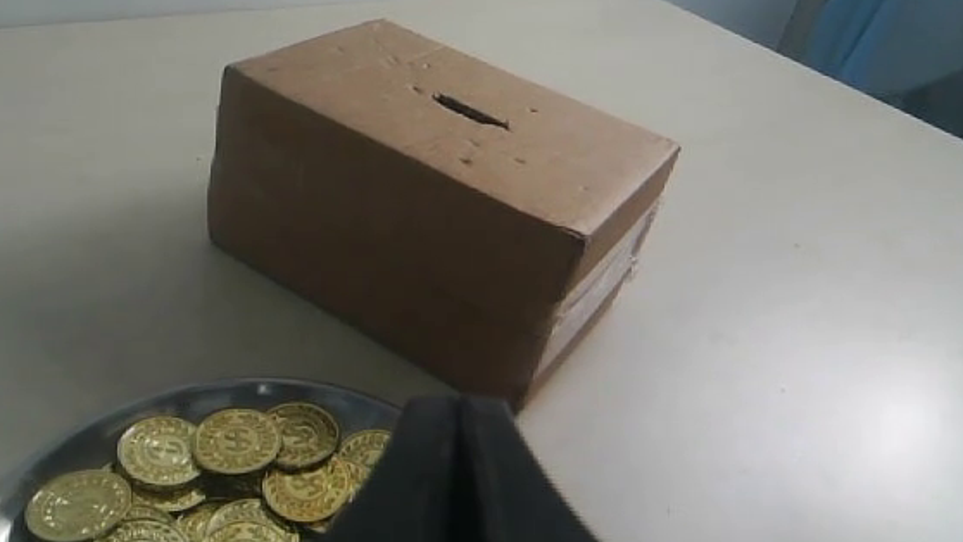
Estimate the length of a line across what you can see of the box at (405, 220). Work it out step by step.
True size ≈ 16.4 cm
Edge pixels: (360, 328), (474, 59)
Apparent size = √((474 - 360)² + (328 - 59)²) = 292 px
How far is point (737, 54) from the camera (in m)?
0.948
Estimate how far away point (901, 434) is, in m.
0.452
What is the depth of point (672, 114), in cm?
76.2
